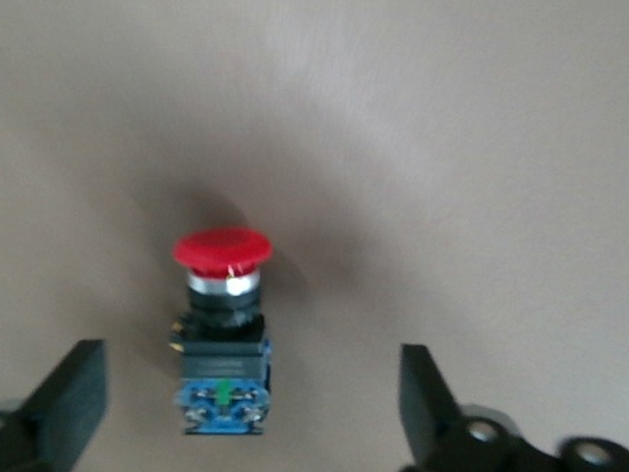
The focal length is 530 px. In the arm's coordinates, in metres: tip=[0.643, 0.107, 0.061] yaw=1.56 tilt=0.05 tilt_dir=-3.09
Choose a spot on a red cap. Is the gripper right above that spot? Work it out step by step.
Red cap: pixel (232, 250)
Spot straight below the gripper: (267, 293)
Offset right in the picture ≈ -0.011 m
Offset up in the picture ≈ 0.025 m
Picture right, in the arm's axes = (cos(yaw), sin(yaw)) = (cos(1.56), sin(1.56)) = (0.011, 1.000)
Picture up, in the arm's axes = (-sin(yaw), cos(yaw)) = (-1.000, 0.011)
Move = offset right * picture right + offset up * picture up = -0.011 * (0.011, 1.000) + 0.025 * (-1.000, 0.011) = (-0.025, -0.011) m
Target = tip + move = (0.643, 0.107) + (-0.025, -0.011) = (0.618, 0.096) m
Distance to move = sqrt((-0.025)^2 + (-0.011)^2) = 0.027 m
Lined up (within 0.02 m)? 0.027 >= 0.02, so no
